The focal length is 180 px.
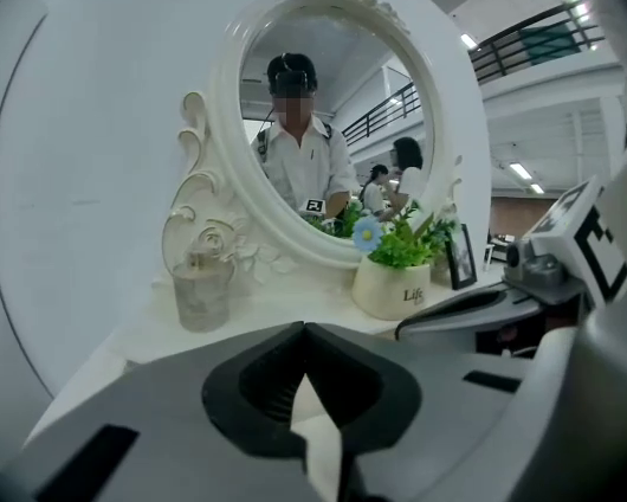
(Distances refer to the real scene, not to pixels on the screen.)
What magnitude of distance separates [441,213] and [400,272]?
0.276 m

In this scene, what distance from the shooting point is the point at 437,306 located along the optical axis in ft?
0.467

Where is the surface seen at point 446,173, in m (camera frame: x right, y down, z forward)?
(0.336, -0.185, 0.365)

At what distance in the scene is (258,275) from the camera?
287mm

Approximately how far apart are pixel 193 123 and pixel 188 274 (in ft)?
0.730

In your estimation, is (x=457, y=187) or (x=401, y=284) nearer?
(x=401, y=284)

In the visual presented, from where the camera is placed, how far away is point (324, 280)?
33.1 centimetres

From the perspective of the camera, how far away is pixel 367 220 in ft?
0.586

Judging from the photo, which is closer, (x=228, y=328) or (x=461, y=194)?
(x=228, y=328)

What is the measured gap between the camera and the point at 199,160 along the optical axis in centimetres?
21.5

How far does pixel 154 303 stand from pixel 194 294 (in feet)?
0.407

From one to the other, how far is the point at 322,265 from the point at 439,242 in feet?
0.665

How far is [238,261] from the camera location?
0.887 feet

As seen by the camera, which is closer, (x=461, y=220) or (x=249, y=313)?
(x=249, y=313)

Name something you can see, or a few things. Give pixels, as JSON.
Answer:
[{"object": "small frosted glass jar", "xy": [202, 290]}, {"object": "oval mirror", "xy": [327, 128]}]

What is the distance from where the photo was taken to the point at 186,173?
21.5 cm

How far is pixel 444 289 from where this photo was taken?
14.18 inches

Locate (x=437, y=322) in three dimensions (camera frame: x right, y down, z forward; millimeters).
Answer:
(92, 55, 117)
